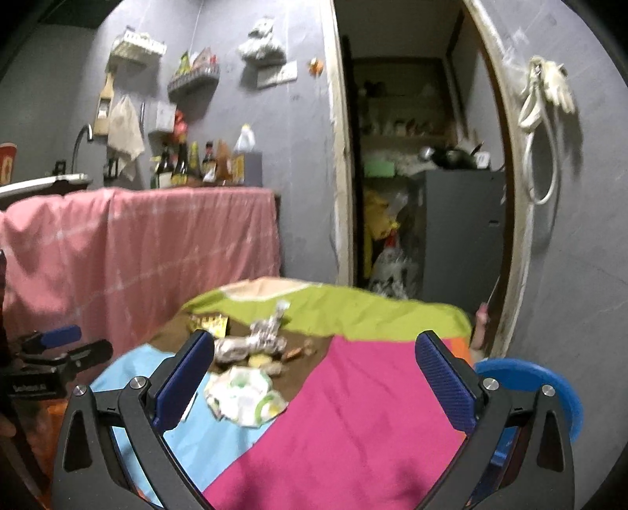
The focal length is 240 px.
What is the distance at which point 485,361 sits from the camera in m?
0.34

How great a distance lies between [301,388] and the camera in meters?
0.23

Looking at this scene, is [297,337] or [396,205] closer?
[297,337]

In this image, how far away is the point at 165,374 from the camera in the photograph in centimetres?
6.9

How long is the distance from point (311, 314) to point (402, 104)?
6.893ft

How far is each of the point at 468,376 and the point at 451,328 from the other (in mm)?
275

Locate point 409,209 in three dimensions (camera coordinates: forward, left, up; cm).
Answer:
(150.1, -66.1, 34.6)

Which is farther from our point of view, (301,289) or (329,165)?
(329,165)

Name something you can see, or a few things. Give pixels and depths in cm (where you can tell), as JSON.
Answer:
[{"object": "crumpled white wrapper", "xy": [247, 396], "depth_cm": 19.2}, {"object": "blue bin", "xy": [523, 374]}]

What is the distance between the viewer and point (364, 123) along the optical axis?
1.81m

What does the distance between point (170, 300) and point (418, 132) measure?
2.13 m

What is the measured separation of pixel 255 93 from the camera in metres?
0.79

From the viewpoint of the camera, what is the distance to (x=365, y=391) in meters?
0.22

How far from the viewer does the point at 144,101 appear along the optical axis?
68.2cm

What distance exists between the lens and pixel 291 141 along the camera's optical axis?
811mm

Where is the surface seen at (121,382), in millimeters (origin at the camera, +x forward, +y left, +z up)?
(207, 245, -156)

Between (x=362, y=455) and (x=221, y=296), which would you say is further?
(x=221, y=296)

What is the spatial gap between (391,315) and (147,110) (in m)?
1.17
